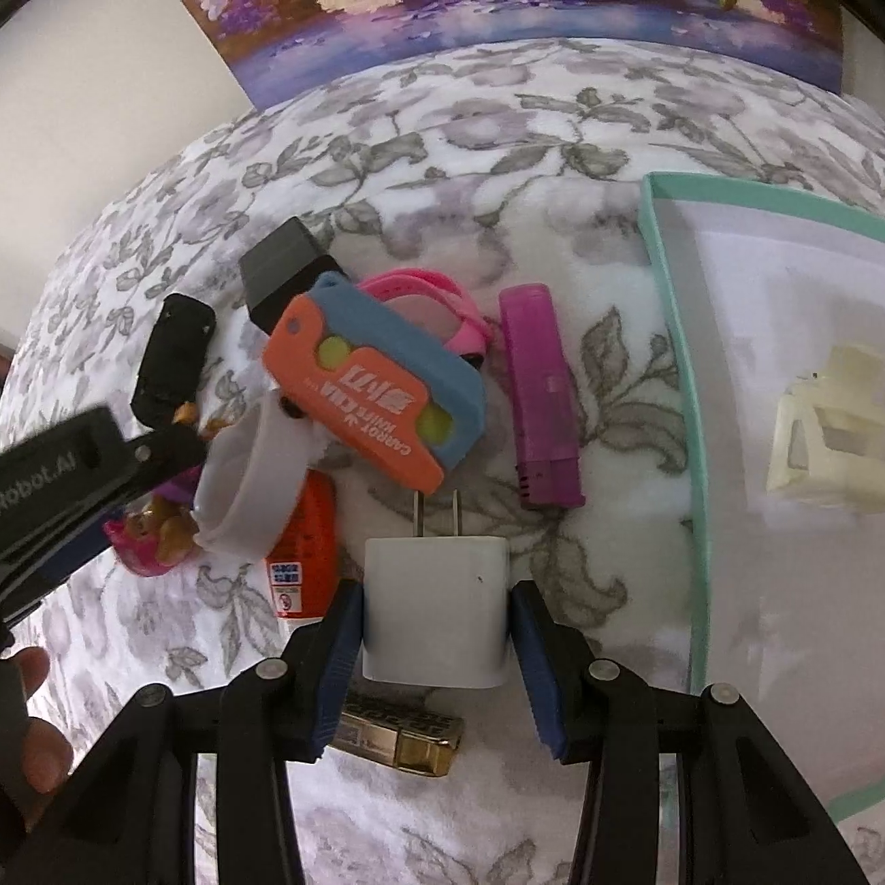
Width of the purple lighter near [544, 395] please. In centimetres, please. Close to 2.1 cm.
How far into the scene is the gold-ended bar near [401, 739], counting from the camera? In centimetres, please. 11.0 cm or so.
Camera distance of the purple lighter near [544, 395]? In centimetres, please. Around 12.9 cm.
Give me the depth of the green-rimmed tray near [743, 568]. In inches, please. That's 4.1 in.
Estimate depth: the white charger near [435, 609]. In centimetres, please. 10.7 cm or so.
